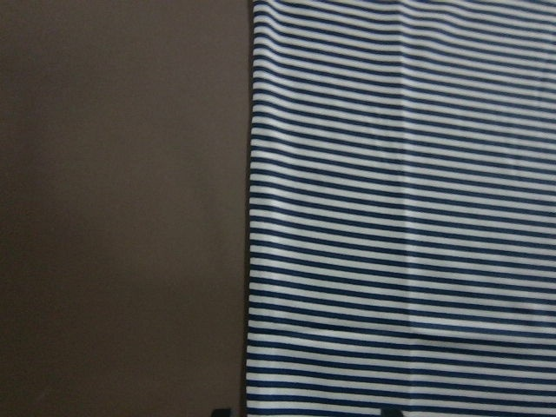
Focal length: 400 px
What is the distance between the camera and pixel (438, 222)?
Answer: 9.0 in.
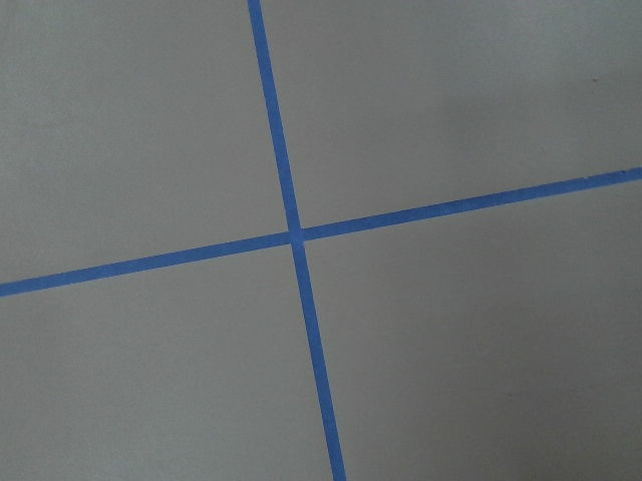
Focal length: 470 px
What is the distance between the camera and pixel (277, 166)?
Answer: 14.5 in.
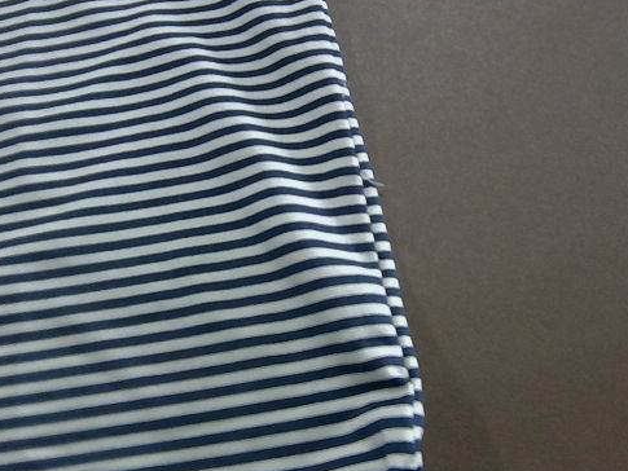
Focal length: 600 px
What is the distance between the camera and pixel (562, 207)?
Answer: 7.1 in.
